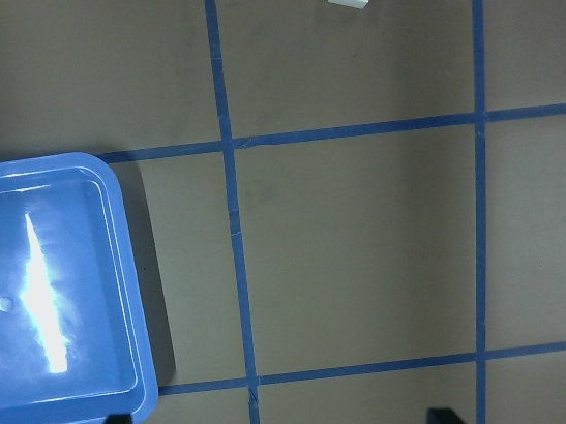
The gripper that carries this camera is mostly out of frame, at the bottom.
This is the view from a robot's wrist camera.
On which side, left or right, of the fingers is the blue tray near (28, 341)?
left
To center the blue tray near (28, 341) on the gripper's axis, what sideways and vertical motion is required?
8.9 inches left, 2.8 inches down
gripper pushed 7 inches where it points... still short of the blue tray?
yes
